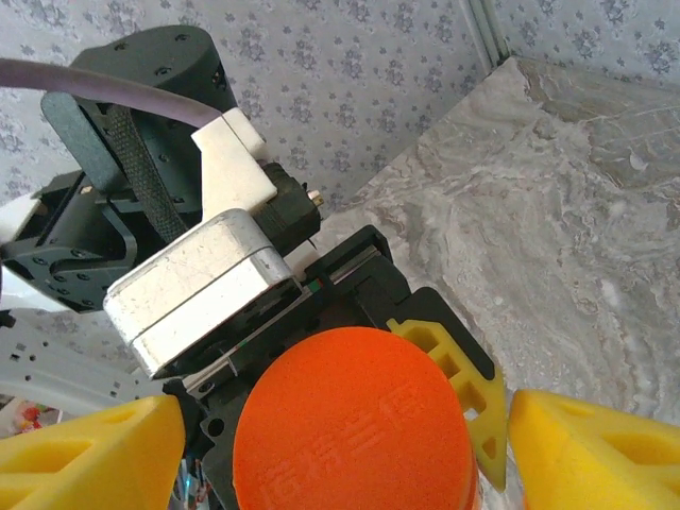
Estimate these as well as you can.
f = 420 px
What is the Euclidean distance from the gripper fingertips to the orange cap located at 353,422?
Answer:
1.0cm
